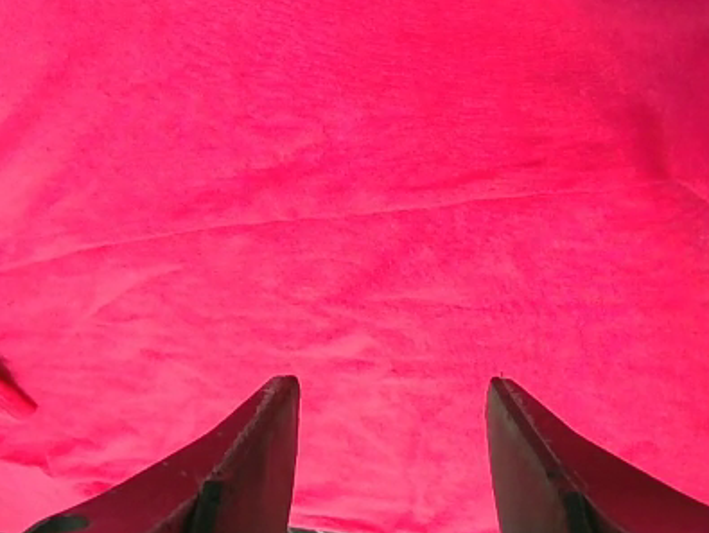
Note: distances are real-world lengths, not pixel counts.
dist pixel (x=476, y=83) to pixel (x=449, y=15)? ~1.9 cm
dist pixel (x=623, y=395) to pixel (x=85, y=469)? ~30.6 cm
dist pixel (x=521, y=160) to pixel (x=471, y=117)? ~1.8 cm
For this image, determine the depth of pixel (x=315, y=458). ~31.7 cm
